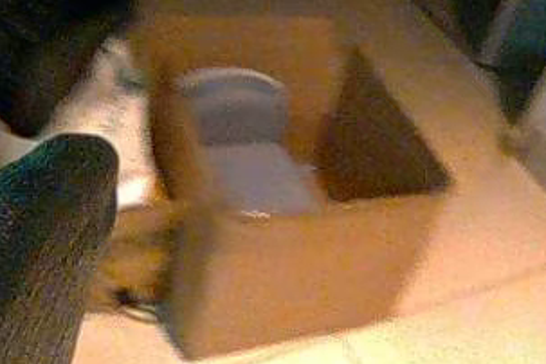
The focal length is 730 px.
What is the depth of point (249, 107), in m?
1.020
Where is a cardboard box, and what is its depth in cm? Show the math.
Pixel: (256, 278)
Endpoints: (170, 188), (435, 157)
Size in pixels = sqrt((435 - 170)**2 + (188 - 157)**2) = 267 px
Actual size ~ 33.2 cm
Depth = focal length * actual size / size in pixels = 730 * 33.2 / 267 = 90.8 cm
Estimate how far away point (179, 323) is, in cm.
91.3
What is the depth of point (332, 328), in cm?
97.9
